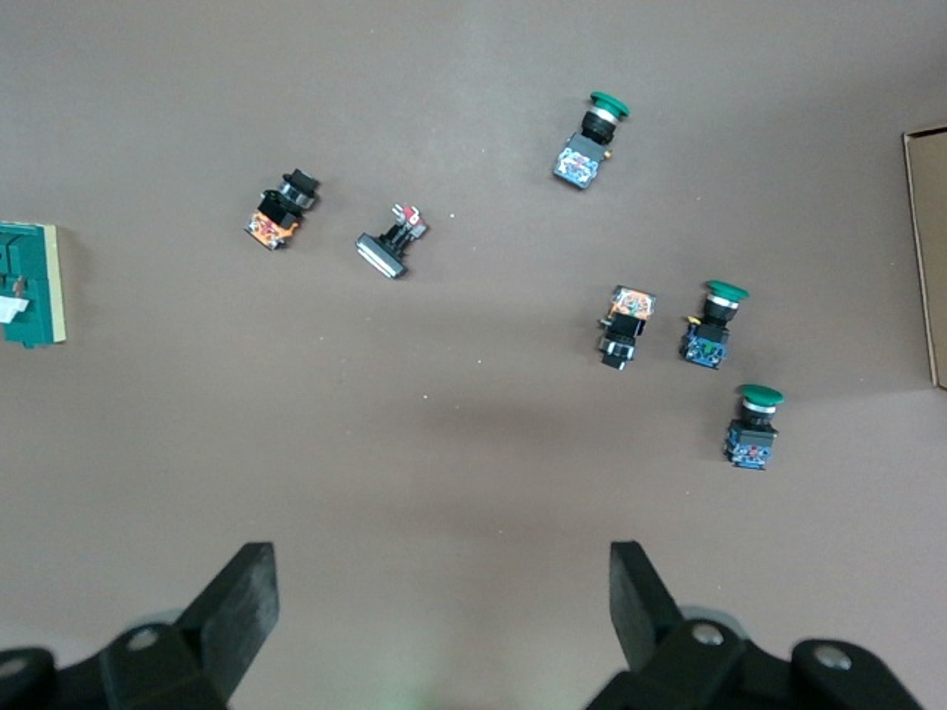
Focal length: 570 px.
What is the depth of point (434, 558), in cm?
63.5
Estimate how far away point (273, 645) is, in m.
0.677
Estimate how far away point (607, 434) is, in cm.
58.7
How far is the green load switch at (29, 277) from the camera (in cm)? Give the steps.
Physical size ≈ 12.1 cm
Edge pixels: (25, 223), (34, 344)
Size in the image = √((34 − 25)² + (344 − 223)²) = 121 px
Distance from the camera = focal length × physical size ÷ size in the image = 570 × 12.1 ÷ 121 = 57.0 cm
